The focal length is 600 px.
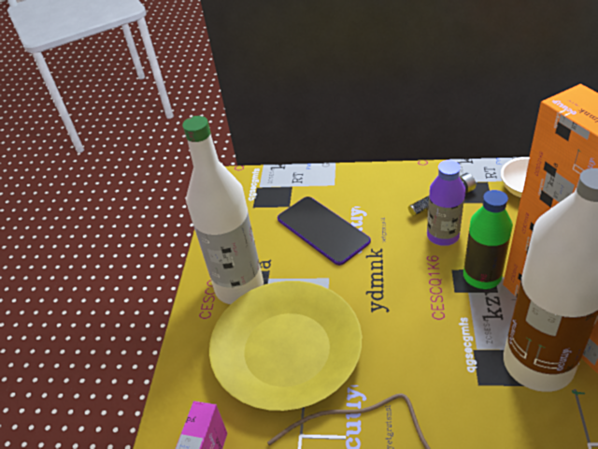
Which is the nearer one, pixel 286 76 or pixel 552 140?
pixel 552 140

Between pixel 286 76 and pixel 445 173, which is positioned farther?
pixel 286 76

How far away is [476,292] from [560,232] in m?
0.290

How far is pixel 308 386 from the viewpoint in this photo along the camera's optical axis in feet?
2.566

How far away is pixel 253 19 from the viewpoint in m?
1.137

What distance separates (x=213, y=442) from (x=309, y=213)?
42.5 cm

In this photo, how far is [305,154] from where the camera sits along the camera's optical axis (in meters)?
1.357

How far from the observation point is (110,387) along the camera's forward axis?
1604 millimetres

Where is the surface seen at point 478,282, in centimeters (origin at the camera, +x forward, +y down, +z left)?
(86.7, 8.2, -25.8)

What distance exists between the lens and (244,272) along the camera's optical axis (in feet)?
2.819

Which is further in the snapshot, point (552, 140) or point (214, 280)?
point (214, 280)

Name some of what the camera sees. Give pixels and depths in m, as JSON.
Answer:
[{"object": "bottle", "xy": [557, 293], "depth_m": 0.627}]

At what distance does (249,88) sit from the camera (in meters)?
1.246

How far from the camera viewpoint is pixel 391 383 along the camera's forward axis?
2.569 feet

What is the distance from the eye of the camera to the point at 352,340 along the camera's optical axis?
81.1 cm

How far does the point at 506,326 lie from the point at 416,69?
1.881 feet

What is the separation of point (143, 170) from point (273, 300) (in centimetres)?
150.8

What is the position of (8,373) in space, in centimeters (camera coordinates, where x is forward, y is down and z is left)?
(166.9, 41.2, 80.1)
